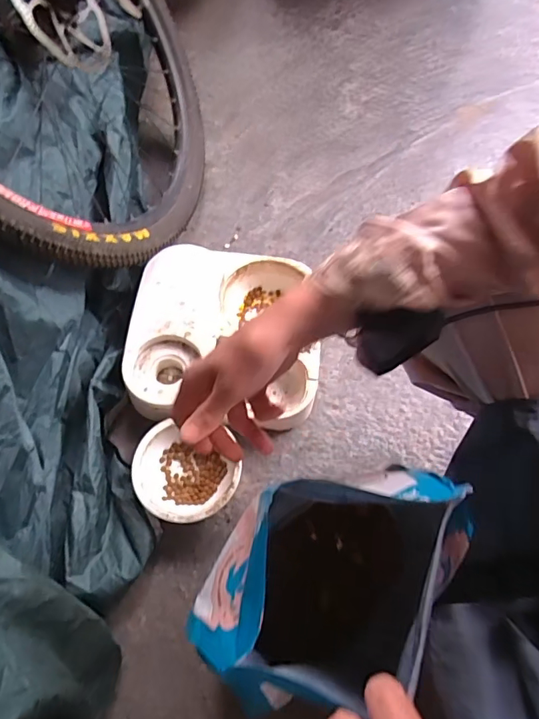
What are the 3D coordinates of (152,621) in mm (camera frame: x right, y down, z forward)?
(-137, 306, 578)

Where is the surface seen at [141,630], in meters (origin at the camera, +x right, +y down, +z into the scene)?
(-0.148, 0.314, 0.572)

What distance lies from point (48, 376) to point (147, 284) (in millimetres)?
188

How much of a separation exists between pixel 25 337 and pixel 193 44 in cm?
82.4

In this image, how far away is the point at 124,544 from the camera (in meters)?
0.59

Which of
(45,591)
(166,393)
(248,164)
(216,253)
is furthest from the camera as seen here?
(248,164)

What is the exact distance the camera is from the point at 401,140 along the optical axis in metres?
0.97

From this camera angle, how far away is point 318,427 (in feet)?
2.27

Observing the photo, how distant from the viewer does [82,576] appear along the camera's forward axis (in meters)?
0.56

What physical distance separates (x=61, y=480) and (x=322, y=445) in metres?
0.35

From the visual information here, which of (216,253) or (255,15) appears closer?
(216,253)

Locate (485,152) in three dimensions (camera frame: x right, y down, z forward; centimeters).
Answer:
(42.7, -40.8, 97.3)

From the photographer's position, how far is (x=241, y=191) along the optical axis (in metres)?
0.89

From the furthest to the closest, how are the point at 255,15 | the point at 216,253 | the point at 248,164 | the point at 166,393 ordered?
the point at 255,15
the point at 248,164
the point at 216,253
the point at 166,393

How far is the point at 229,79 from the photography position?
3.377 ft

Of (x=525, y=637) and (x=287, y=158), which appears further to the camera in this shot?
(x=287, y=158)

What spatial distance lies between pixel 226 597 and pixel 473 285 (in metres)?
0.28

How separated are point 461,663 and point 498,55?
122.4 centimetres

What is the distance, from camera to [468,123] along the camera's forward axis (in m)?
1.01

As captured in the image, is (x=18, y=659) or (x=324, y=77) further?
(x=324, y=77)

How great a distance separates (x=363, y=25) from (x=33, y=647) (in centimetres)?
131.0

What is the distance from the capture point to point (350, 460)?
0.68m

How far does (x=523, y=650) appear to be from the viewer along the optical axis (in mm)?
376
